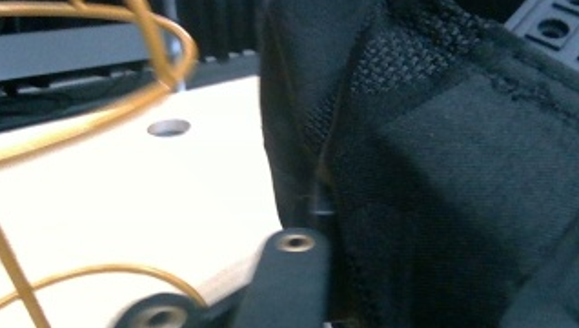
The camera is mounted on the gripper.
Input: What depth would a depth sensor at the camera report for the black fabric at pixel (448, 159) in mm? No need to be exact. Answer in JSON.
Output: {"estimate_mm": 61}
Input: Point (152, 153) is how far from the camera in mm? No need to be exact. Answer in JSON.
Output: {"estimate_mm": 432}
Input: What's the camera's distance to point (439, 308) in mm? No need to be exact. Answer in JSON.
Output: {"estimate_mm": 62}
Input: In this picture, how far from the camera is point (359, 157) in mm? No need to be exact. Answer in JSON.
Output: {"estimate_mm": 73}
